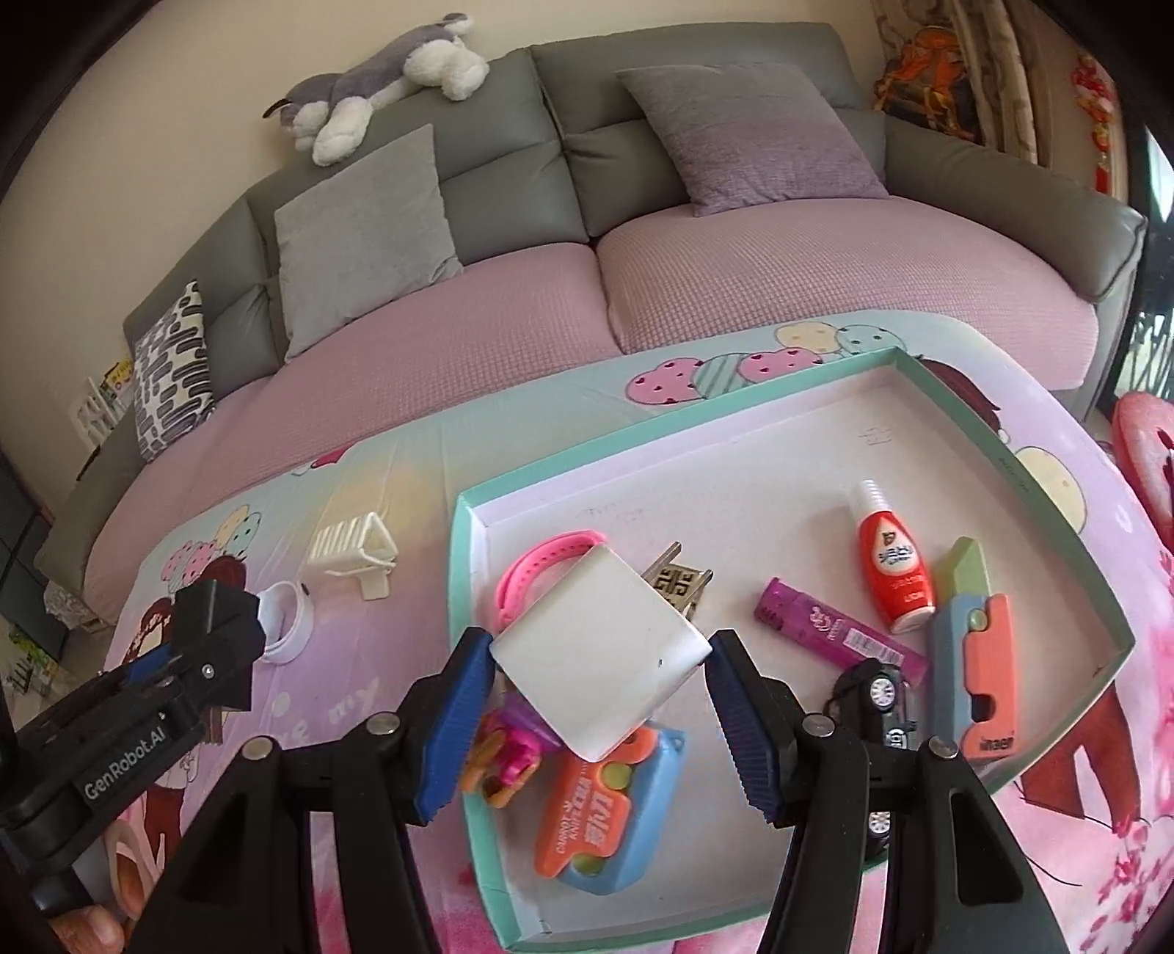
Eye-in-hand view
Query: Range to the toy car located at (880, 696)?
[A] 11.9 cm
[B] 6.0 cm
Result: [A] 11.9 cm
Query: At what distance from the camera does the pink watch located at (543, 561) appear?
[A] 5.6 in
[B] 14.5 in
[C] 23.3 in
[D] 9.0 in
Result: [D] 9.0 in
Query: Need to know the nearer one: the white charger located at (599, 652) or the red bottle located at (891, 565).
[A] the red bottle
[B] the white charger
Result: [B] the white charger
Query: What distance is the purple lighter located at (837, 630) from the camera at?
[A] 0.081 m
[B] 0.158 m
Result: [B] 0.158 m
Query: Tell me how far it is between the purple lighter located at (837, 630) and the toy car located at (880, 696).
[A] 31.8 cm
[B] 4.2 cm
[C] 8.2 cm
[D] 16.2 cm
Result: [B] 4.2 cm
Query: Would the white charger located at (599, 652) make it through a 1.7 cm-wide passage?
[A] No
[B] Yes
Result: [A] No
